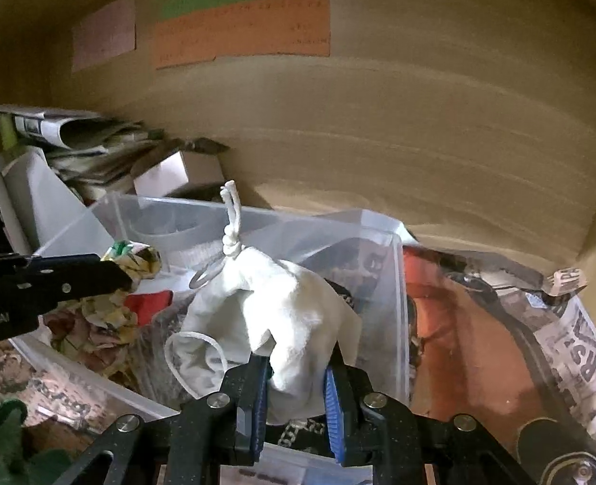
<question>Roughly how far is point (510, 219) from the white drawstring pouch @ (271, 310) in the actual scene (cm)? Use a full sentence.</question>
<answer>Going straight from point (510, 219) to the white drawstring pouch @ (271, 310) covers 28.5 cm.</answer>
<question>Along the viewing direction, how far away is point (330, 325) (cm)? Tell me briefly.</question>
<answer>The camera's distance to point (330, 325) comes out to 9.9 cm.</answer>
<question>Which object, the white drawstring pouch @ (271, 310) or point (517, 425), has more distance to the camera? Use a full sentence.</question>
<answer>Between the white drawstring pouch @ (271, 310) and point (517, 425), the one lying at greater depth is point (517, 425).</answer>
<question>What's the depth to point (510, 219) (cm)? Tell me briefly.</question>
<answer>The scene depth at point (510, 219) is 25.1 cm.</answer>
